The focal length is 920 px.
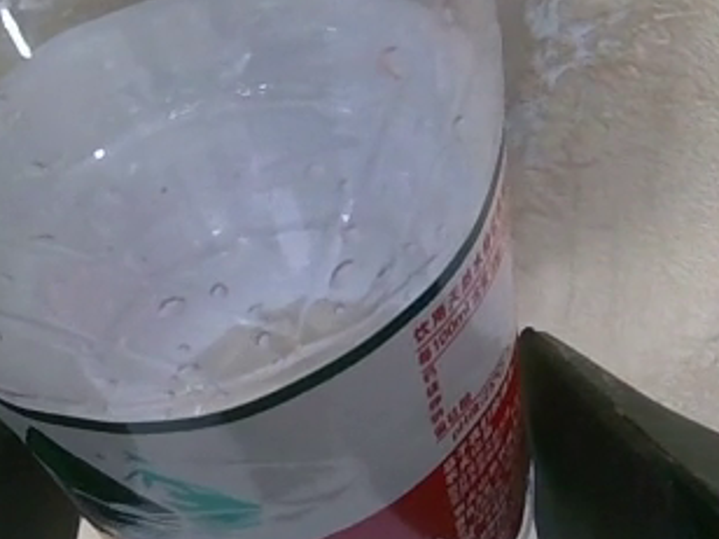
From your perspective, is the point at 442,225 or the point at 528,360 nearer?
the point at 442,225

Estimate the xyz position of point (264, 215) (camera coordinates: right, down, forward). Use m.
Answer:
(-0.008, -0.005, 0.079)

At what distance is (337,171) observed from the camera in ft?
0.266

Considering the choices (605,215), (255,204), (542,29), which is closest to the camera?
(255,204)

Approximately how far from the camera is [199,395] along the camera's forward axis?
81 mm

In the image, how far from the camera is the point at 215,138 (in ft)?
0.260

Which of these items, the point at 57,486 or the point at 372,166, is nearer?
the point at 372,166

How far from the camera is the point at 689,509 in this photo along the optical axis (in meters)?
0.080

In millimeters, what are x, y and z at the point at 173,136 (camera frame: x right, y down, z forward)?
(-16, -12, 79)

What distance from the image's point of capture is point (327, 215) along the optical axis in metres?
0.081

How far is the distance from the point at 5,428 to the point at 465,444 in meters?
0.052

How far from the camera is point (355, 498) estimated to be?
95 millimetres

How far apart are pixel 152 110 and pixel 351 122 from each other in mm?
18

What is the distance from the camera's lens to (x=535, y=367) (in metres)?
0.131

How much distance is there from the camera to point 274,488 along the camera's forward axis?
0.090 meters

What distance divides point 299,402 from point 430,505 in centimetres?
2.7

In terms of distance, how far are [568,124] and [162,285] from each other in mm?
83
